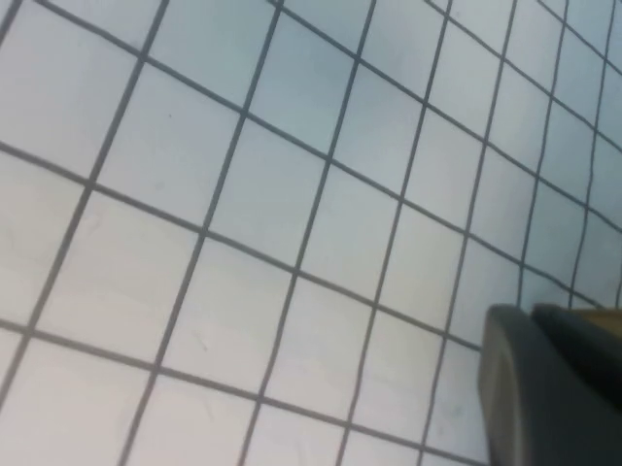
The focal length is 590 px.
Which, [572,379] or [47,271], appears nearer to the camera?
[572,379]

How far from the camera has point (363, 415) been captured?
238 mm

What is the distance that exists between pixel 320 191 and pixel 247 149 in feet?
0.12

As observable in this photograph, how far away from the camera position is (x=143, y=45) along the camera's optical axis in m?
0.21

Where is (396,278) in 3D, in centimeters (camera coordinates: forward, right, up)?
(25.6, 4.1, -1.7)

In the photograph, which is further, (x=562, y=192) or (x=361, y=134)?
(x=562, y=192)

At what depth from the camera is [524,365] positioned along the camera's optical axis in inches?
3.61

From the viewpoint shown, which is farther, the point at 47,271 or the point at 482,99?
the point at 482,99

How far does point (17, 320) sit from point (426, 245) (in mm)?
170

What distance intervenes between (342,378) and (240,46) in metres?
0.14

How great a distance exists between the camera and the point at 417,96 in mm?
278

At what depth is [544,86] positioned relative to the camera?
1.092ft

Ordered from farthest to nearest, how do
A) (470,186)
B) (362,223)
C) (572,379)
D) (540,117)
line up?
(540,117)
(470,186)
(362,223)
(572,379)

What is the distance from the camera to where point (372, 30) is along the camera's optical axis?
0.878 feet

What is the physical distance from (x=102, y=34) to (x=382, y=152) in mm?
124

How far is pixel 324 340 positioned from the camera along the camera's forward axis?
23.2 centimetres

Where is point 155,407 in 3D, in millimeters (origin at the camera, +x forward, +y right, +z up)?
(194, -48, -55)

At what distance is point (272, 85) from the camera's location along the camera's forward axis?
23.4 cm

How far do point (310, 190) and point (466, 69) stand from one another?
0.396ft

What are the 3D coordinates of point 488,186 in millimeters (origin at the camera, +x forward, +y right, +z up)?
(297, 93, 27)

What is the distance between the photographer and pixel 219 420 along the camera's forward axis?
0.20m

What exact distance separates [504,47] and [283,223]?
176 mm

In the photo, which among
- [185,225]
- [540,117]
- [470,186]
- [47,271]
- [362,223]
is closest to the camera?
[47,271]
